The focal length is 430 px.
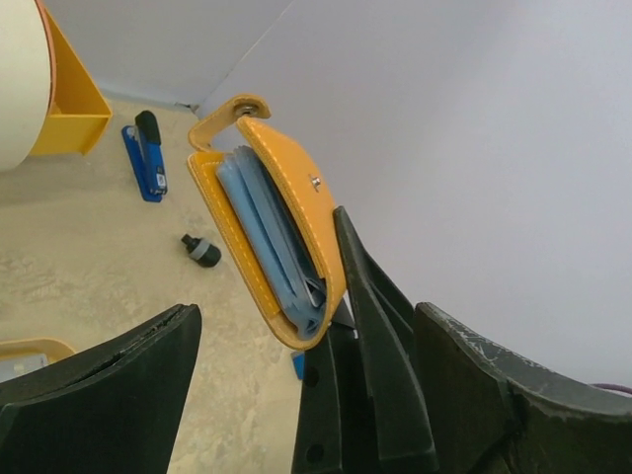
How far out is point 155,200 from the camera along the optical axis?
0.706 m

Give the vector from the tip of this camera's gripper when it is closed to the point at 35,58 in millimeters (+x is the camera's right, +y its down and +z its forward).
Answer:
(-248, -186, 236)

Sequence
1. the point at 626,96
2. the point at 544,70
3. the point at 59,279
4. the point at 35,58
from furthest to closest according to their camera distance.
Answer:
the point at 544,70 → the point at 626,96 → the point at 59,279 → the point at 35,58

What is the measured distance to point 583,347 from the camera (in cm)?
61.7

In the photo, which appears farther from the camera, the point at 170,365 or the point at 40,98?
the point at 40,98

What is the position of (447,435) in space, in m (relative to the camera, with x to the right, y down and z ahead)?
(0.034, 0.051, 0.106)

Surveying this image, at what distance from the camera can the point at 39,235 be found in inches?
21.25

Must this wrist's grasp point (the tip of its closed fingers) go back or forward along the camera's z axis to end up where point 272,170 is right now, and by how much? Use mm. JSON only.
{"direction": "back", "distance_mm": 20}

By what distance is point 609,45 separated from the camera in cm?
56.9

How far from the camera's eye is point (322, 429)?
0.170 meters

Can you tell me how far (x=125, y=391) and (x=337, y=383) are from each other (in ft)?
0.339

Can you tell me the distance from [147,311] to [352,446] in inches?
19.64

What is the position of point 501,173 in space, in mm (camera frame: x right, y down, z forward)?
(285, -98, 644)

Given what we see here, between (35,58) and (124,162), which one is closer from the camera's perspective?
(35,58)

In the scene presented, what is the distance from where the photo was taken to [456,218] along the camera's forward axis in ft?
2.240

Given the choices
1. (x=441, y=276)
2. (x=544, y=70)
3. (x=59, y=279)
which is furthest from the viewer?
(x=441, y=276)

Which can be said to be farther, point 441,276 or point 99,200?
point 441,276

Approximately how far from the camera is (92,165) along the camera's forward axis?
0.654m

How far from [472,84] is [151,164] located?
52.3 cm

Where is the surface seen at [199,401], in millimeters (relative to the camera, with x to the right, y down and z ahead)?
(-159, 225, 582)

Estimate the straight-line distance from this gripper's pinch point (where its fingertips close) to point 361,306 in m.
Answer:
0.047

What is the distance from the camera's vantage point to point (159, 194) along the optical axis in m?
0.706

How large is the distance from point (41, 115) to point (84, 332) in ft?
0.843

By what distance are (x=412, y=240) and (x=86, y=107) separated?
1.680ft

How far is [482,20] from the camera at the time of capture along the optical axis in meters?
0.641

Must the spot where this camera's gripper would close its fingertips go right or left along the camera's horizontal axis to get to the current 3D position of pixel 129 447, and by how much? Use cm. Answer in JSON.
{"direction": "left", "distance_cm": 3.8}

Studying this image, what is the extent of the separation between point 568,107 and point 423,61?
0.760 ft
